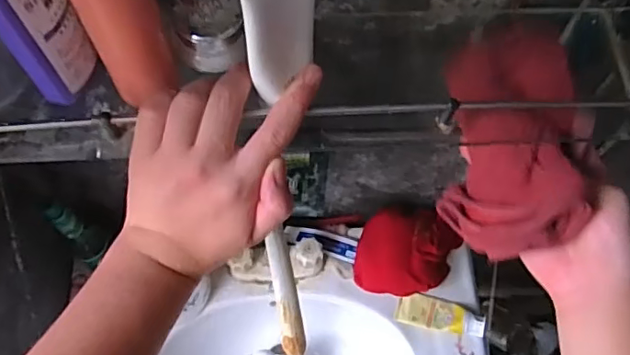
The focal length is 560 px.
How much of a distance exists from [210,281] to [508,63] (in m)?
0.551

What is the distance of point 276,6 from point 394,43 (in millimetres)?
220

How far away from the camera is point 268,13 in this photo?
11.98 inches

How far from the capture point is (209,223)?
368 millimetres

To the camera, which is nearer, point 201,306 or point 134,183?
point 134,183

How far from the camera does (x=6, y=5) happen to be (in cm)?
30.9

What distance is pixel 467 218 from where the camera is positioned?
1.398 ft

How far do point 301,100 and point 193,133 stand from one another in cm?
7.4

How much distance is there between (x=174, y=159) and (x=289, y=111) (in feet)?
0.266

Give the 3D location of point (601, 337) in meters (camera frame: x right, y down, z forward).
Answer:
(0.206, 0.114, 0.399)

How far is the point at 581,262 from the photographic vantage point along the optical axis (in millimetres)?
417

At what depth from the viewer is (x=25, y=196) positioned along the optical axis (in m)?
0.637

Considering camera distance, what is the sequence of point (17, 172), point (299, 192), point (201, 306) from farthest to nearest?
1. point (201, 306)
2. point (17, 172)
3. point (299, 192)

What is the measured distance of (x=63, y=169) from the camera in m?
0.706

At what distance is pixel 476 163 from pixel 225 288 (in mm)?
514

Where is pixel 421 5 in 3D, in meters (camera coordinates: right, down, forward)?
(0.089, -0.144, 0.466)

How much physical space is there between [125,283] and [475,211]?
250 millimetres

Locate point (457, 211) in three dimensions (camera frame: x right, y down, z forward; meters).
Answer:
(0.112, 0.026, 0.434)

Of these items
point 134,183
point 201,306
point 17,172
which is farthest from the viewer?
point 201,306

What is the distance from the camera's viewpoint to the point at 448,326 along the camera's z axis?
2.571ft

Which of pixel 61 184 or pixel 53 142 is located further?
pixel 61 184

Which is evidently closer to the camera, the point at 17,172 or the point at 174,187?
the point at 174,187

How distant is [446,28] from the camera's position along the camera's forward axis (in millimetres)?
491
